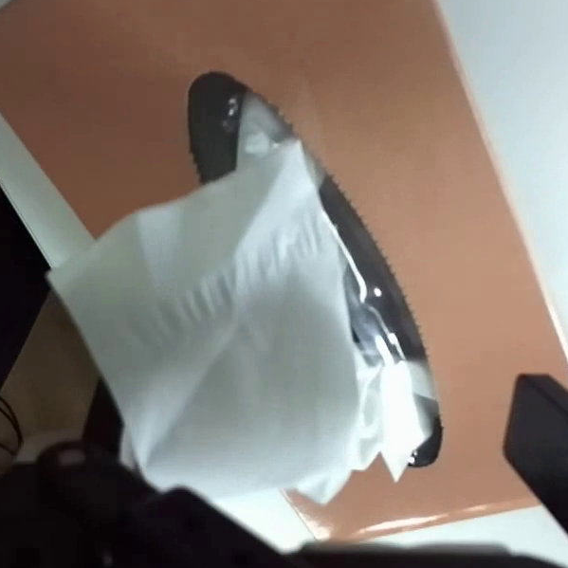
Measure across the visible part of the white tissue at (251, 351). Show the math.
Real span ≈ 5.3 cm
Edges: (121, 412), (345, 307)
Apparent span = √((345 - 121)² + (412 - 307)²) = 247 px
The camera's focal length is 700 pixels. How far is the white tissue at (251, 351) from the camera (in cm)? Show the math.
Depth = focal length · real span / apparent span = 700 · 5.3 / 247 = 15.0 cm
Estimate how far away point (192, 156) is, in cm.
19.4
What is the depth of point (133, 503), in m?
0.097
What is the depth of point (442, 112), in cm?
17.5
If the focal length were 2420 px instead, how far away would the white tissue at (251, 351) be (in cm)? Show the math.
Depth = focal length · real span / apparent span = 2420 · 5.3 / 247 = 51.9 cm
